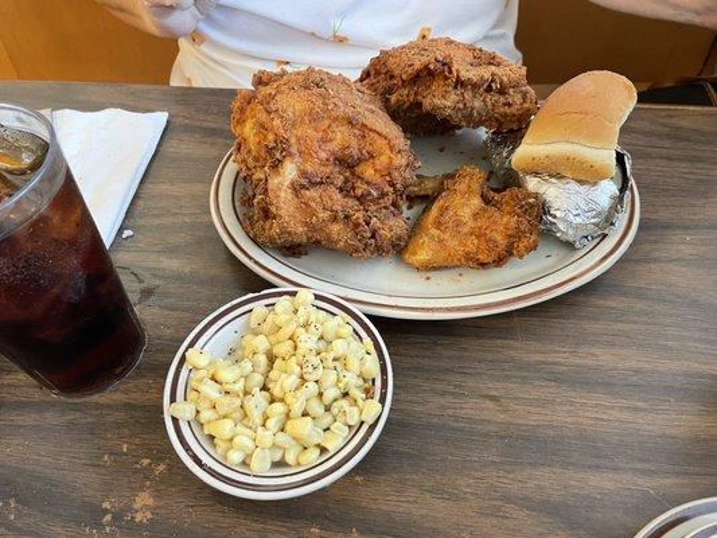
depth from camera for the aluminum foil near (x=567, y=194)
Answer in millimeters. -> 649 millimeters.
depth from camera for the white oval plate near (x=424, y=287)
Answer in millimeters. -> 649 millimeters.
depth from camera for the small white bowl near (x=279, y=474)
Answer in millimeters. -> 539 millimeters.
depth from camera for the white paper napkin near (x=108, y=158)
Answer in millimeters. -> 764 millimeters.
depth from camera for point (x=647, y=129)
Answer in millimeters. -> 756 millimeters.
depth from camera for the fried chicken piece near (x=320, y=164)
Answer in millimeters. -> 644 millimeters.
